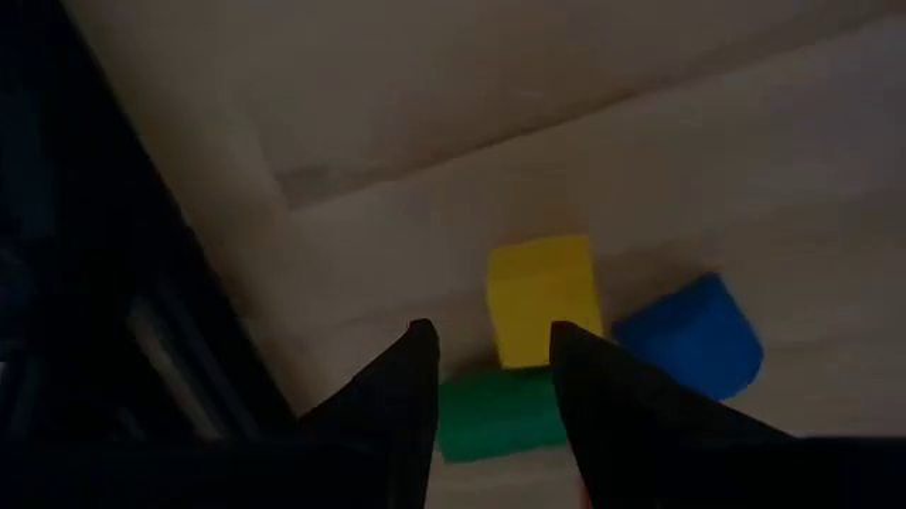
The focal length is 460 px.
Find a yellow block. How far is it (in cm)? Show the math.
Location: (540, 294)
Edges: (489, 311), (597, 291)
Span in pixels = sqrt((597 - 489)^2 + (311 - 291)^2) = 110 px
Real span ≈ 3.1 cm
Distance from the camera = focal length * real span / span in pixels = 460 * 3.1 / 110 = 13.0 cm
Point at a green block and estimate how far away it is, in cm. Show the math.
Location: (494, 410)
Edges: (489, 369), (504, 454)
Span in pixels = sqrt((504 - 489)^2 + (454 - 369)^2) = 86 px
Real span ≈ 2.8 cm
Distance from the camera = focal length * real span / span in pixels = 460 * 2.8 / 86 = 15.0 cm
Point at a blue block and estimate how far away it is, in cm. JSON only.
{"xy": [688, 332], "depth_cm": 13.3}
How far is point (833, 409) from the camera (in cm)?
16.4
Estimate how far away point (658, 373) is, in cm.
7.5
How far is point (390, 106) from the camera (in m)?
0.14
